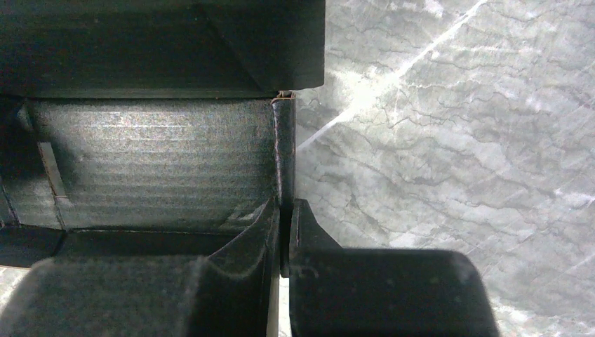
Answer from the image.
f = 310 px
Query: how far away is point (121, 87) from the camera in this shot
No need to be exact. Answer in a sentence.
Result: The estimated depth of point (121, 87) from the camera is 14 centimeters.
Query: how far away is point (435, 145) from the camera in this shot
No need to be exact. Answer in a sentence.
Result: The estimated depth of point (435, 145) from the camera is 14 centimeters.
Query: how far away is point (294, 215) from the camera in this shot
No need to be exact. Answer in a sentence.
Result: The estimated depth of point (294, 215) from the camera is 12 centimeters.
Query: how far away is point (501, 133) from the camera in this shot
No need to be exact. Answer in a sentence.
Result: The estimated depth of point (501, 133) from the camera is 13 centimeters.
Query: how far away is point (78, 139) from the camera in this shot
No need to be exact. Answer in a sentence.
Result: The estimated depth of point (78, 139) from the camera is 15 centimeters.
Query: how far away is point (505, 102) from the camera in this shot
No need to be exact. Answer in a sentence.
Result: The estimated depth of point (505, 102) from the camera is 13 centimeters.
